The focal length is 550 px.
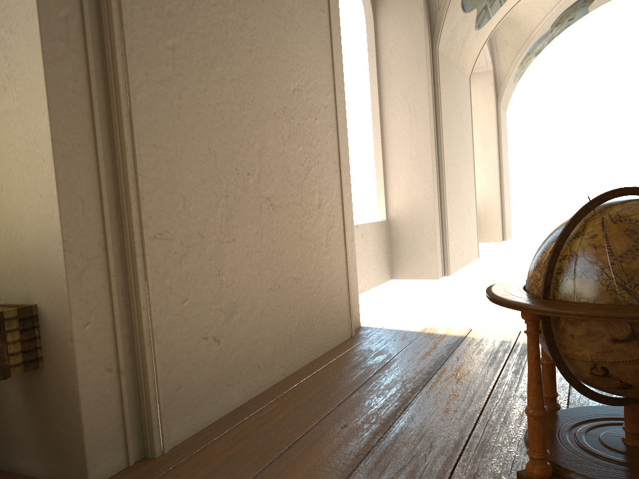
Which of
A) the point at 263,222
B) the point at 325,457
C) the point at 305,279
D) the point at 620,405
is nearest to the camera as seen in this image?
the point at 620,405

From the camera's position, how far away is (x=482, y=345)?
17.7 ft

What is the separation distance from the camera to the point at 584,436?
271cm

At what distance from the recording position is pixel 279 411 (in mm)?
4003

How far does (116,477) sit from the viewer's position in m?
3.16

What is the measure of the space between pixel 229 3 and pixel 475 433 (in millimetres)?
3540

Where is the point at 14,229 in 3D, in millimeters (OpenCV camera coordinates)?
(-1711, -116, 3100)

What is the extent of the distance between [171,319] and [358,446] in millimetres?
1412

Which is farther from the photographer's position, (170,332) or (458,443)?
(170,332)

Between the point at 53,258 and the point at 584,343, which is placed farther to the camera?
the point at 53,258

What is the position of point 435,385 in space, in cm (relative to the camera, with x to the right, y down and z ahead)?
(91, 106, 434)

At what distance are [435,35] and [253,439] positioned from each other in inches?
340

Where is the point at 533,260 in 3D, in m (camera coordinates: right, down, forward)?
(1.02, 0.05, 2.64)

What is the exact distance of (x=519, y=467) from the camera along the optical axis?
2947mm

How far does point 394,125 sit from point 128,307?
774 centimetres

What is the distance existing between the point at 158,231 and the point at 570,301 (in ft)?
7.81

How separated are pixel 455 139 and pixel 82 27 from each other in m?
9.26

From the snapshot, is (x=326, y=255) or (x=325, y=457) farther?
(x=326, y=255)

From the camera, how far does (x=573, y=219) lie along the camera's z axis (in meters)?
2.42

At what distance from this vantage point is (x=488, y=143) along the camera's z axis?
55.7 ft

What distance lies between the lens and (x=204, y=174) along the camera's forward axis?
3.89 metres

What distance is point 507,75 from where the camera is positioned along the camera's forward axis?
1674cm

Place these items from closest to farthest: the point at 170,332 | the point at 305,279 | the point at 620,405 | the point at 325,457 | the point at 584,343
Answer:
the point at 584,343, the point at 620,405, the point at 325,457, the point at 170,332, the point at 305,279
